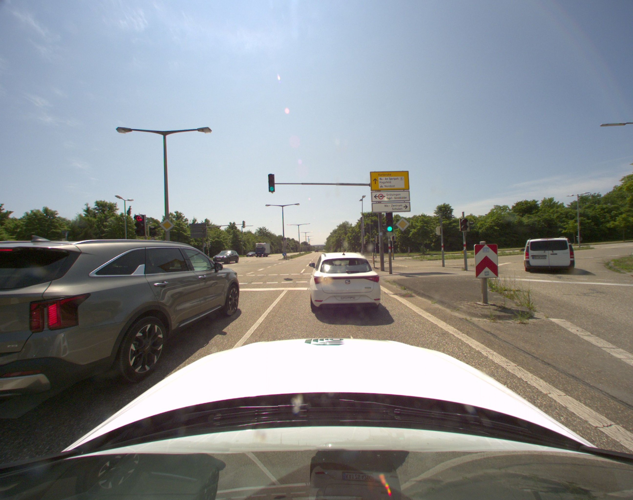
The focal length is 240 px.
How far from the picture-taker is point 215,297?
15.7 feet

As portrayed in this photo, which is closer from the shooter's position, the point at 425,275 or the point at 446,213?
the point at 425,275

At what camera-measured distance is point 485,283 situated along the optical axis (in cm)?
869

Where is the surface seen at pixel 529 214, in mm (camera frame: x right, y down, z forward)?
(49049, -7921, 55791)

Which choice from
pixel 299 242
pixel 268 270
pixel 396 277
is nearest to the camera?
pixel 396 277

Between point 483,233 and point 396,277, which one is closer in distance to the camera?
point 396,277

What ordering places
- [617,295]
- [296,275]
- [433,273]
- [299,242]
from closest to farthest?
[617,295]
[433,273]
[296,275]
[299,242]

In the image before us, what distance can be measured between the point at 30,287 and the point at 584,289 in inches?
492

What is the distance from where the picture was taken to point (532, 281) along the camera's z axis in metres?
9.61

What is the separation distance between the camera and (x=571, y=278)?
33.3ft

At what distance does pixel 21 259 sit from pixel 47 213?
59.3 meters

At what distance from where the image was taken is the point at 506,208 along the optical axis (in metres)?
56.6

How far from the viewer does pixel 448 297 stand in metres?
6.31

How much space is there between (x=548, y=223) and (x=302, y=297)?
232ft

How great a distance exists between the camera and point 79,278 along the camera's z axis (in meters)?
2.33

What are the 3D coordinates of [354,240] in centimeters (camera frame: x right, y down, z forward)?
(898, -217, 6261)

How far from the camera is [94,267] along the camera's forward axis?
98.7 inches

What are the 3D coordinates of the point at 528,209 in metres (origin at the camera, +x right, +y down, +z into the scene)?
(53.24, -9.82, 60.65)

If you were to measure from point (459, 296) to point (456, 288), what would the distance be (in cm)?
137

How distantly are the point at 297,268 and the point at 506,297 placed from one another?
50.0 feet

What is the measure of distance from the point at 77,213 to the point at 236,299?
64693 millimetres

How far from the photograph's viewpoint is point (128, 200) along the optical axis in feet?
85.5

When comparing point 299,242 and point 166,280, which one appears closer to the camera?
point 166,280
